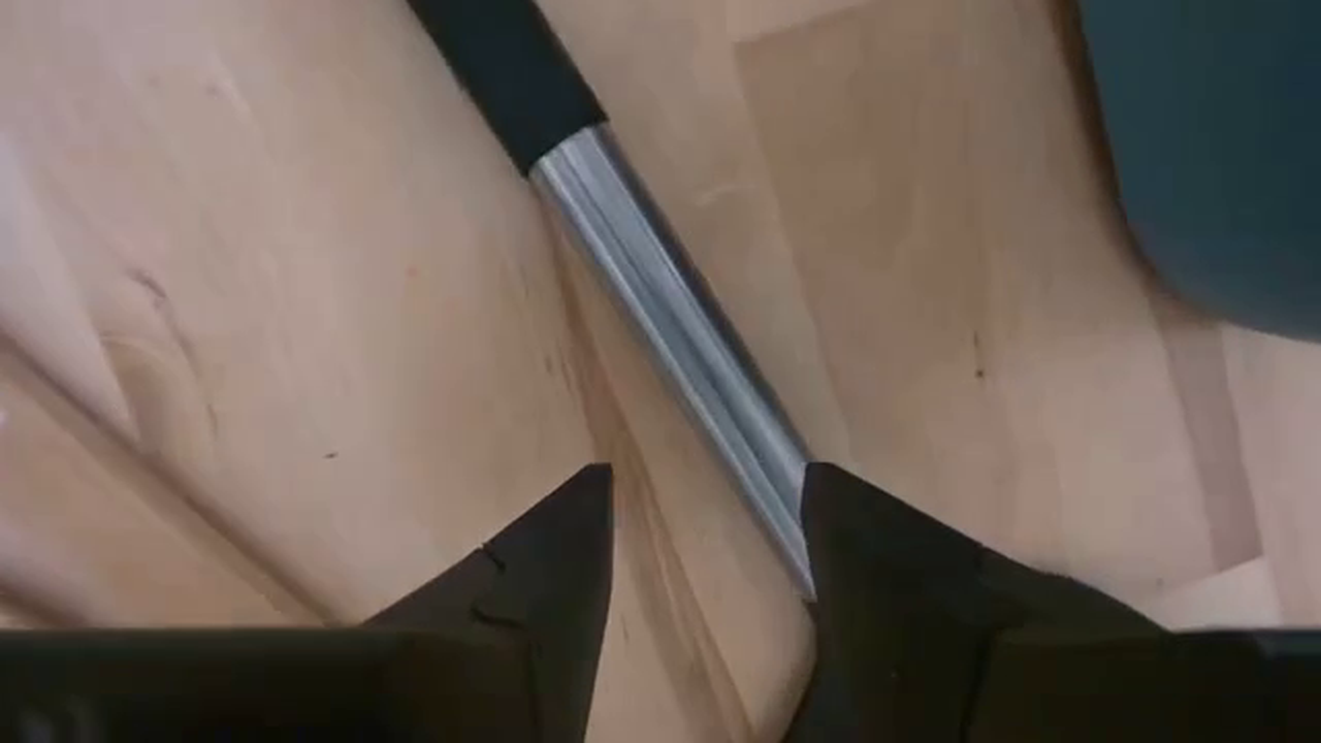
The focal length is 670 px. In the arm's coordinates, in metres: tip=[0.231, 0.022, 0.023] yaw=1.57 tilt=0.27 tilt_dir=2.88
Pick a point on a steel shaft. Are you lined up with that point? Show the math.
Steel shaft: pixel (671, 329)
Spot straight below the gripper: (694, 448)
Error right in the image ≈ -0.006 m
Error up in the image ≈ 0.026 m
Image right, in the arm's axes = (cos(yaw), sin(yaw)) = (cos(1.57), sin(1.57)) = (0.001, 1.000)
Image up, in the arm's axes = (-sin(yaw), cos(yaw)) = (-1.000, 0.001)
Move = error right · image right + error up · image up = -0.006 · (0.001, 1.000) + 0.026 · (-1.000, 0.001) = (-0.026, -0.006) m
Target = tip + move = (0.231, 0.022) + (-0.026, -0.006) = (0.205, 0.016) m
Distance to move = √((-0.026)² + (-0.006)²) = 0.027 m
Lined up (within 0.02 m)? 0.027 ≥ 0.02, so no
